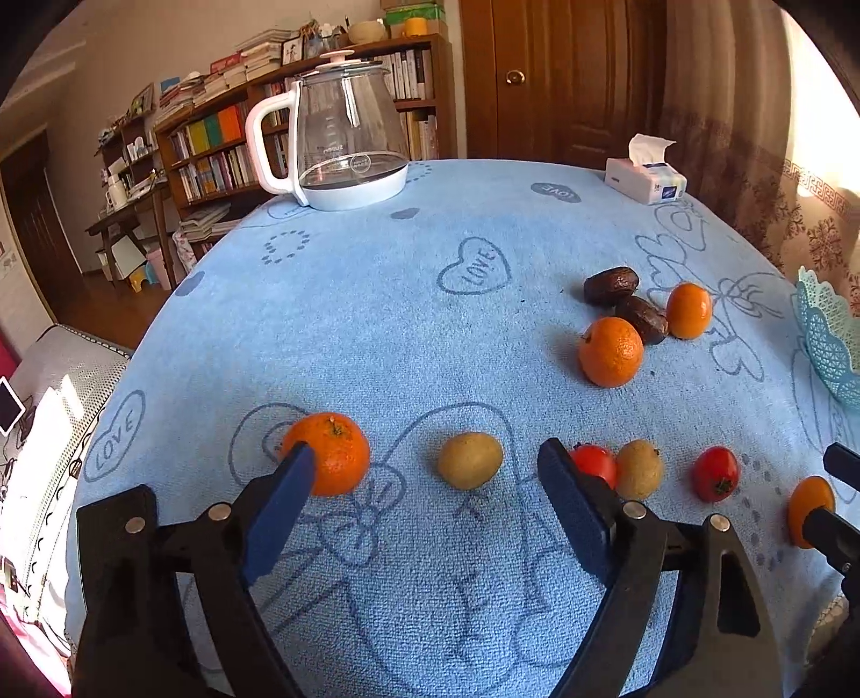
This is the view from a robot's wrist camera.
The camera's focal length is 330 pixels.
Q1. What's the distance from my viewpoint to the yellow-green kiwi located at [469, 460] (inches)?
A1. Looks like 5.1 inches.

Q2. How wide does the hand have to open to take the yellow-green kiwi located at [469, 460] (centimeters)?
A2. Something like 2.8 centimeters.

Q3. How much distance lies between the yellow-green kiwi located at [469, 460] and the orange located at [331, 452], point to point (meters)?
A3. I get 0.056 meters.

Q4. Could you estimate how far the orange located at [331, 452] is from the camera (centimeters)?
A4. The depth is 12.4 centimeters.

